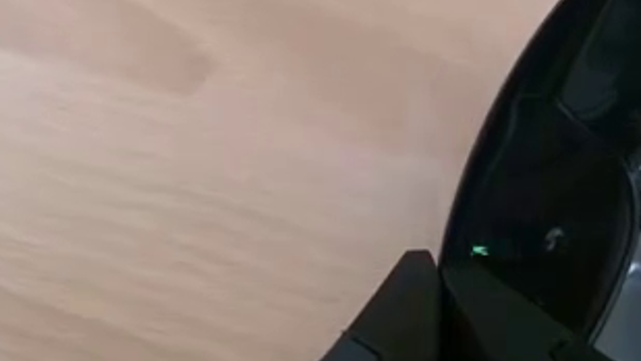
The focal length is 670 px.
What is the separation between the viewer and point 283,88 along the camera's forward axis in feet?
0.58

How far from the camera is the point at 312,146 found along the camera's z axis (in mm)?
171

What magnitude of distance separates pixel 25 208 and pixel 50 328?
30mm

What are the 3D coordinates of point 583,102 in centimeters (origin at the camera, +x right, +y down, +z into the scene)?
(5.1, -1.5, 12.4)

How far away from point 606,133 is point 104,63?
0.416ft

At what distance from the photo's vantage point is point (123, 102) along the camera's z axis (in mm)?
177

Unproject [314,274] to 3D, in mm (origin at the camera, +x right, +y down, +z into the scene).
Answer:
(-1, 22, 160)

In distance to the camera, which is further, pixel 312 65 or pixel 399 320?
pixel 312 65

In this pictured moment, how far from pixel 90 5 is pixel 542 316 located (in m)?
0.16

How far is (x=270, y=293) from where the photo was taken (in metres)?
0.16

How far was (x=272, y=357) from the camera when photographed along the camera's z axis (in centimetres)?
15.3

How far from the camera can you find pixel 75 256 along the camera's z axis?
163mm

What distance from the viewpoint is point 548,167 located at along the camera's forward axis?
0.407 ft

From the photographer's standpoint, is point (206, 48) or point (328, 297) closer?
point (328, 297)

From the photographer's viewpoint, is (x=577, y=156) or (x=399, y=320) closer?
(x=399, y=320)

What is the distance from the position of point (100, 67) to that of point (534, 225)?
0.12m

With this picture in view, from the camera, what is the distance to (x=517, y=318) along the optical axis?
0.08 meters

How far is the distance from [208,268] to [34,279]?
0.132 ft

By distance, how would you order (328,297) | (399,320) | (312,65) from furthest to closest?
1. (312,65)
2. (328,297)
3. (399,320)

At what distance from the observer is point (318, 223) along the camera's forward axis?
16.4 centimetres

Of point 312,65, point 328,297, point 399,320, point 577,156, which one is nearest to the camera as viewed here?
point 399,320

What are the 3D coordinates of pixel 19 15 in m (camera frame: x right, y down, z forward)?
(-0.081, -0.045, 0.188)
